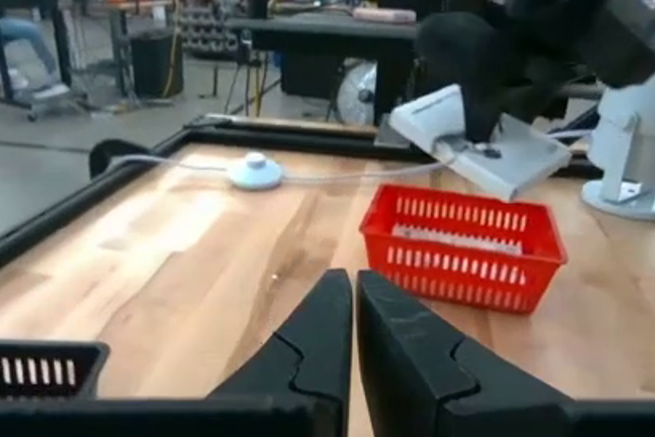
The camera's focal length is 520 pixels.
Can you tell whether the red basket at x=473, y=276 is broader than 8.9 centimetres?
yes
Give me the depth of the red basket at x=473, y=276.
The distance from the camera to the red basket at x=473, y=276 is 0.413 metres.
